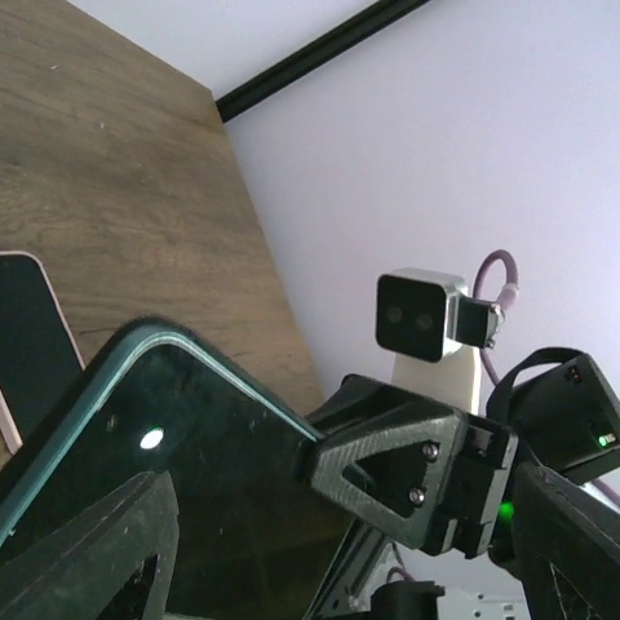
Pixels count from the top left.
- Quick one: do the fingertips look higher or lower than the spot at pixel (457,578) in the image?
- higher
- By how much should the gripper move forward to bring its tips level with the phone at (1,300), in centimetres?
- roughly 25.8cm
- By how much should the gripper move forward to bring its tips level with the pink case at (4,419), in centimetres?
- roughly 20.1cm
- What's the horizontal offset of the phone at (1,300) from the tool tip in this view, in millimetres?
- left 244mm
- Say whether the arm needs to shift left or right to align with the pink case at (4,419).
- left
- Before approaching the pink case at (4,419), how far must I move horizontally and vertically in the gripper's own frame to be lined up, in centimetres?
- left 22.4cm and down 13.1cm
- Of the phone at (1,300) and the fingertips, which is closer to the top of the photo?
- the phone at (1,300)
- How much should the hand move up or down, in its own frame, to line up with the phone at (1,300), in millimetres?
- down 70mm
